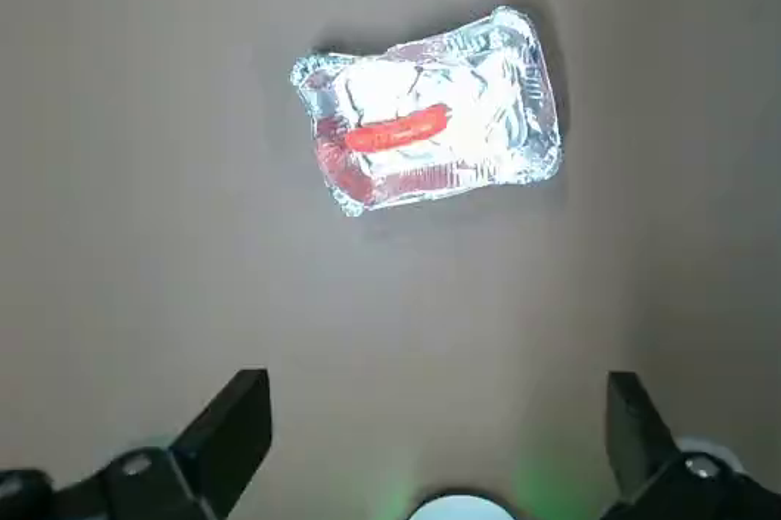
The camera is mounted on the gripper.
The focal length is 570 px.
Operator: how much to nudge the hand left or right for the small red sausage located at (379,136)
(Unit: inches) Round it. Count right as positive.
Robot: -4
Operator: How far must the jaws travel forward to reach the level of the small red sausage located at (379,136) in inches? Round it.
Robot: 16
Operator: How much more must the gripper move forward for its fingers to be level with the foil pan located at (448,114) in inches? Round it.
Robot: 16
